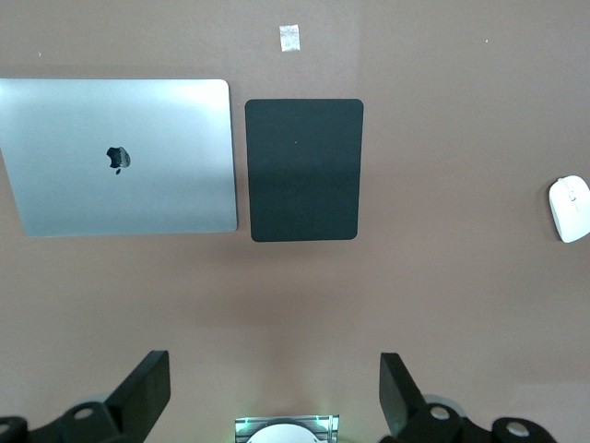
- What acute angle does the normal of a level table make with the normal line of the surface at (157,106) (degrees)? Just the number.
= 1
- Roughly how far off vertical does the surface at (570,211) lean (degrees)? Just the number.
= 84
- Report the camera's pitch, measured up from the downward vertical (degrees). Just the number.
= 19
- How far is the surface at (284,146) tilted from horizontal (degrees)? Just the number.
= 0
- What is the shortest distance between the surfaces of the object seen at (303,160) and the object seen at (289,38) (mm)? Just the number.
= 62
